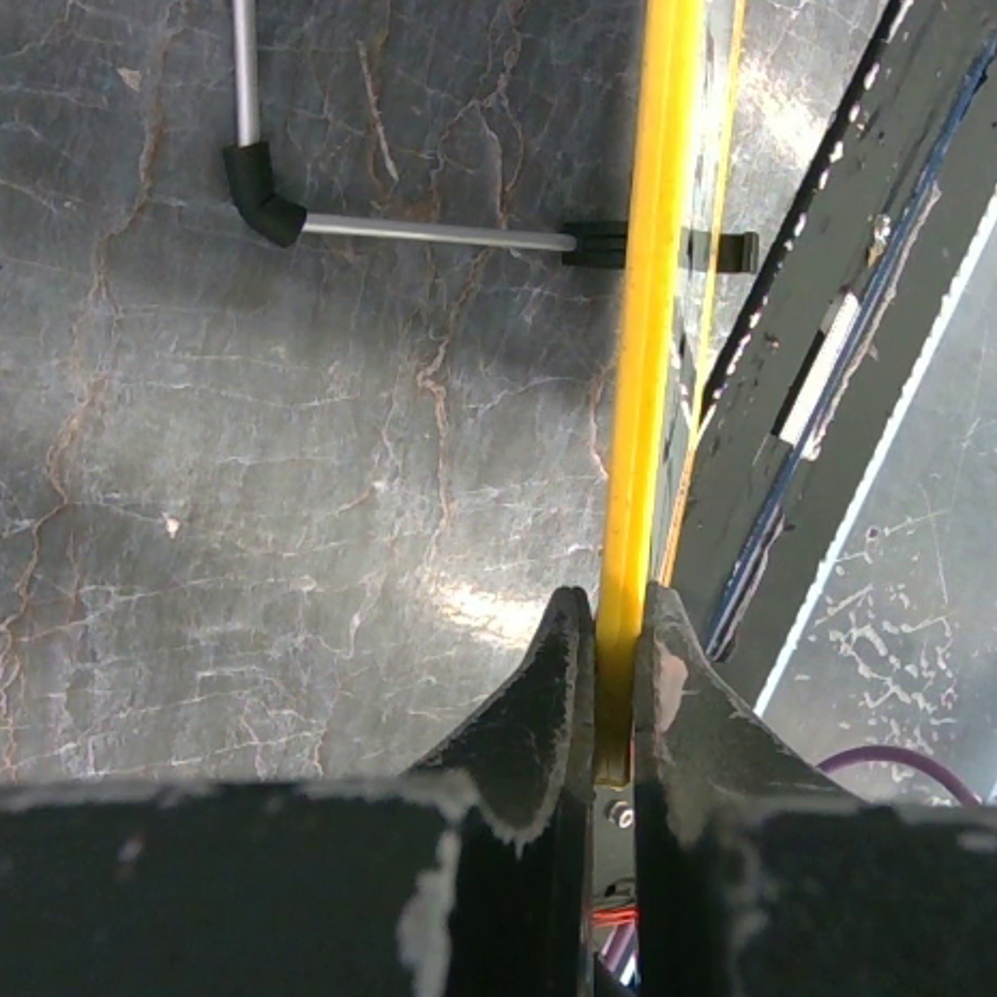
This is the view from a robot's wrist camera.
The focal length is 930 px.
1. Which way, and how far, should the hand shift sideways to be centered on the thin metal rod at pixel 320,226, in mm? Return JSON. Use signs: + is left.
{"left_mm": 76}
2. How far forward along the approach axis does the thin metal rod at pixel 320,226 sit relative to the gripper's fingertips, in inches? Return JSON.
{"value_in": 5}
